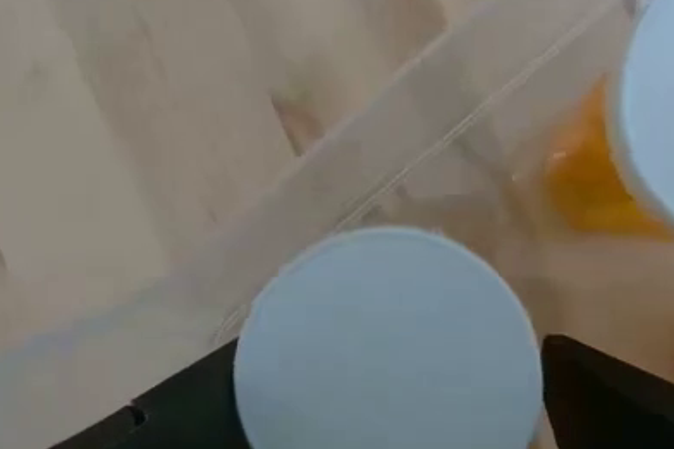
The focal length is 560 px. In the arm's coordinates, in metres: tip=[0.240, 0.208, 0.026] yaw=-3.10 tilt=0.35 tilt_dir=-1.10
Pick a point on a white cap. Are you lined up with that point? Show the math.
White cap: pixel (389, 360)
Where the gripper would land: (412, 353)
Error right in the picture ≈ -0.002 m
Error up in the picture ≈ 0.004 m
Picture right, in the arm's axes = (cos(yaw), sin(yaw)) = (cos(-3.10), sin(-3.10)) = (-0.999, -0.042)
Picture up, in the arm's axes = (-sin(yaw), cos(yaw)) = (0.042, -0.999)
Move = error right × picture right + error up × picture up = -0.002 × (-0.999, -0.042) + 0.004 × (0.042, -0.999) = (0.002, -0.004) m
Target = tip + move = (0.240, 0.208) + (0.002, -0.004) = (0.242, 0.204) m
Length of the move = √(0.002² + (-0.004)²) = 0.004 m
Lined up (within 0.02 m)? 0.004 < 0.02, so yes
